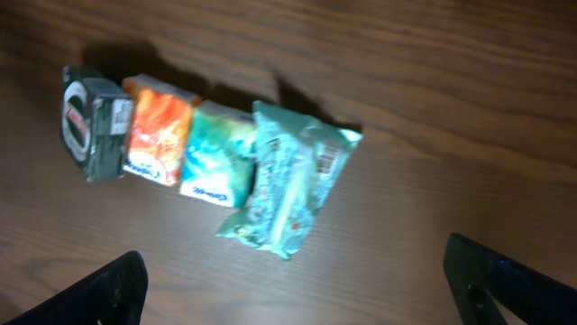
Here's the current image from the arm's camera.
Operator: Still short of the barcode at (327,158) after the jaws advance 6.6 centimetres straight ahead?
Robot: Yes.
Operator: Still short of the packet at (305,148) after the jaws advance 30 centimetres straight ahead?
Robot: No.
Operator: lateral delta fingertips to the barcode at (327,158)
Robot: 3 centimetres right.
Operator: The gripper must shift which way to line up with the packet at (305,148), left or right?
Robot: Right.
